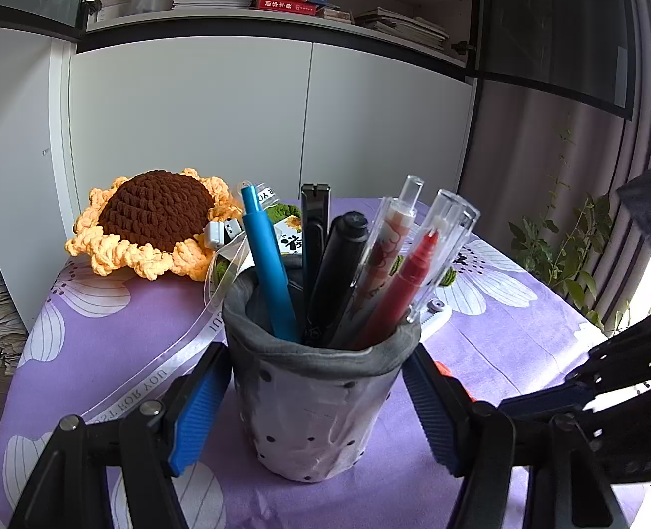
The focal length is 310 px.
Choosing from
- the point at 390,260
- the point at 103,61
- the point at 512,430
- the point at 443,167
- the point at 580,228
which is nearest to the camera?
the point at 512,430

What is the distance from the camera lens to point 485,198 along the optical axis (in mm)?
858

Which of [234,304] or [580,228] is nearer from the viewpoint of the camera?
[234,304]

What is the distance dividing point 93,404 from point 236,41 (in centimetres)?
62.9

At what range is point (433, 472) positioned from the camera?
0.445 ft

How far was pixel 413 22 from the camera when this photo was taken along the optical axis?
67.0 centimetres

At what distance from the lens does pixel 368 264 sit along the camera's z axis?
100 mm

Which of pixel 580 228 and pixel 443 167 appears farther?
pixel 443 167

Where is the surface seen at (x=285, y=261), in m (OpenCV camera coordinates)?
(-0.017, -0.001, 0.127)

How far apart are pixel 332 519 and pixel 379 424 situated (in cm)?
6.8

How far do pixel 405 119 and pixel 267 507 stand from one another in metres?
0.814

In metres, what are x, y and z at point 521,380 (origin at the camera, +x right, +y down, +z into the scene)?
(0.159, 0.093, 0.196)

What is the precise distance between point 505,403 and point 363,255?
13.0 centimetres

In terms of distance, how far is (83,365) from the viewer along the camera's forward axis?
0.528 ft

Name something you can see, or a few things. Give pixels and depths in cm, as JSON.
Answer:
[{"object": "blue pen", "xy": [267, 268], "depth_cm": 11.3}, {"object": "pen holder", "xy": [314, 402], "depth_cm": 8.8}, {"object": "red marker", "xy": [401, 288], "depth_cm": 9.3}, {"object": "purple flowered desk", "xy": [121, 332], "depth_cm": 19.9}, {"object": "black marker", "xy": [339, 268], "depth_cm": 9.6}]

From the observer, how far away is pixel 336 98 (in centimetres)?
61.7

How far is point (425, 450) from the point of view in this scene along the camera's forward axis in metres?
0.149

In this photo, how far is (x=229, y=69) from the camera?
494 millimetres
